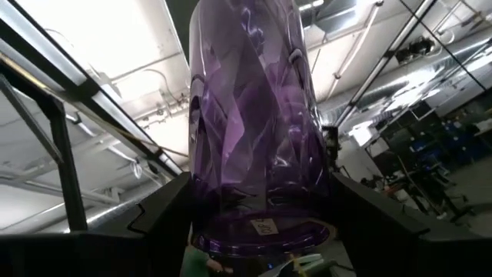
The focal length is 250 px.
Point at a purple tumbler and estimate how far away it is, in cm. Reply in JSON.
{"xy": [258, 161], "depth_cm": 8.9}
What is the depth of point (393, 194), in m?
4.219
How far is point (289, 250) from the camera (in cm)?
9.7
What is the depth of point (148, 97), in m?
2.808
